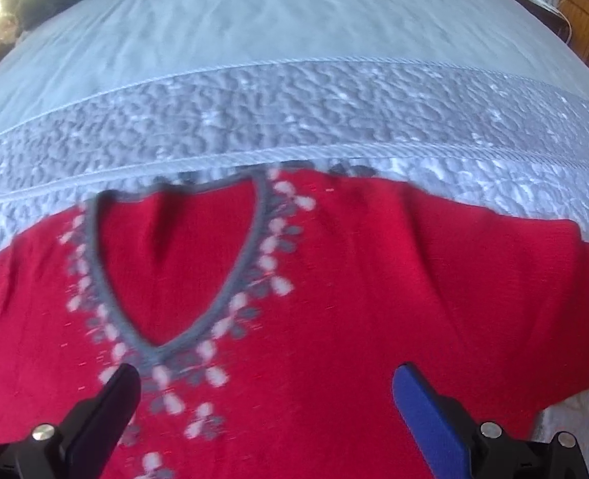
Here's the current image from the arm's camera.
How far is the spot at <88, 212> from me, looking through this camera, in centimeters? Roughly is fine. Maybe 24 cm.
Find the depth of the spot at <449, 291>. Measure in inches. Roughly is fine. 8 in, roughly.
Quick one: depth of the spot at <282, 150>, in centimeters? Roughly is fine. The spot at <282, 150> sits about 28 cm away.
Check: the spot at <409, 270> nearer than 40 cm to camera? yes
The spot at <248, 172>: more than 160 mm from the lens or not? yes
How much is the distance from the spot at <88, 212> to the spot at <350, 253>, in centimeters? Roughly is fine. 23 cm
